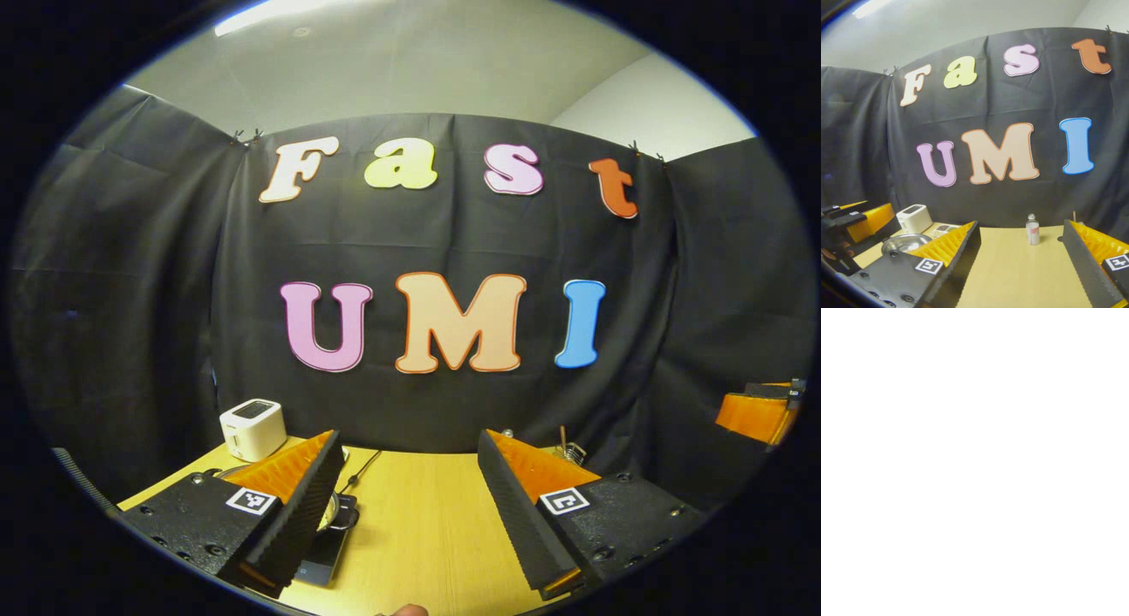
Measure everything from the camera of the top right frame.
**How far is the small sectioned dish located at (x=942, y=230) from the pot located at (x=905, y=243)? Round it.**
about 11 in

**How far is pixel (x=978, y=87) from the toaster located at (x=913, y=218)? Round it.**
about 36 in

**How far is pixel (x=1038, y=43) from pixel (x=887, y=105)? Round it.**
about 45 in

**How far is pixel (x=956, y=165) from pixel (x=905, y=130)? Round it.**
about 18 in

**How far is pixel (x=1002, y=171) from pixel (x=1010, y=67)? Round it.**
about 24 in

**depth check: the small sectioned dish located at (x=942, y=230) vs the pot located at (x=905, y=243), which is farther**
the small sectioned dish

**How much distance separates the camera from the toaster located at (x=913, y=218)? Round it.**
about 35 in

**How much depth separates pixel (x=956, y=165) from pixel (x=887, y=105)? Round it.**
about 8 in

